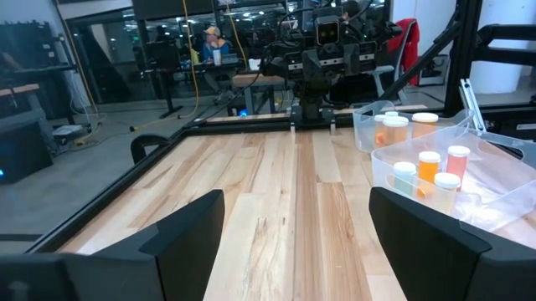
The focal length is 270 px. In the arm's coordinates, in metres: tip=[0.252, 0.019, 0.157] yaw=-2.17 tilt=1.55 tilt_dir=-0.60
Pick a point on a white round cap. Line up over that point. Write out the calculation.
White round cap: pixel (447, 180)
Where the gripper would land: below the image
Offset right in the image ≈ 0.193 m
Offset up in the image ≈ 0.192 m
Image right, in the arm's axes = (cos(yaw), sin(yaw)) = (cos(-2.17), sin(-2.17)) = (-0.564, -0.826)
Image up, in the arm's axes = (-sin(yaw), cos(yaw)) = (0.826, -0.564)
Move = offset right × image right + offset up × image up = 0.193 × (-0.564, -0.826) + 0.192 × (0.826, -0.564) = (0.050, -0.268) m
Target = tip + move = (0.252, 0.019) + (0.050, -0.268) = (0.302, -0.249) m
Distance to move = √(0.050² + (-0.268)²) = 0.273 m
Lined up already (within 0.02 m)? 0.273 ≥ 0.02, so no
